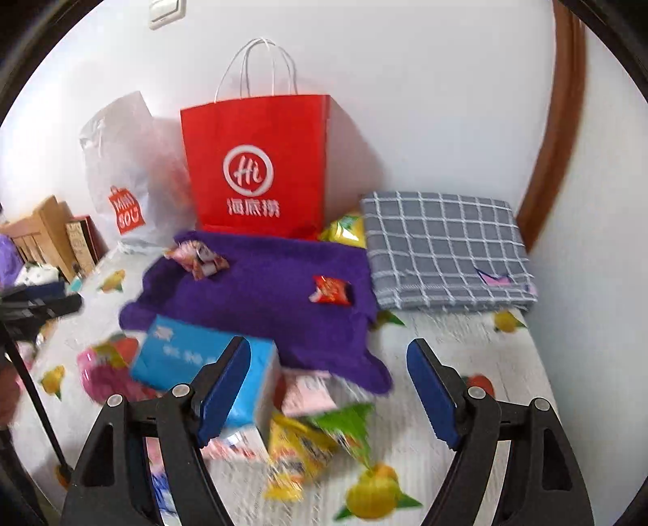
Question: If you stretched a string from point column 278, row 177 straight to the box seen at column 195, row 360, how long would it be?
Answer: Close to 27.7cm.

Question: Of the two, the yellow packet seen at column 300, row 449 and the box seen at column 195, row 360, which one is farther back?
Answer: The box sits farther back.

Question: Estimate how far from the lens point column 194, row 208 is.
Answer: It's 42.9cm away.

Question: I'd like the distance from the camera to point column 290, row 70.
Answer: Estimated at 31.5cm.

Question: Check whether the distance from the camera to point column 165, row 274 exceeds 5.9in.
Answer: Yes.

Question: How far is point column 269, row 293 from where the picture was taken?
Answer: About 36.4cm from the camera.

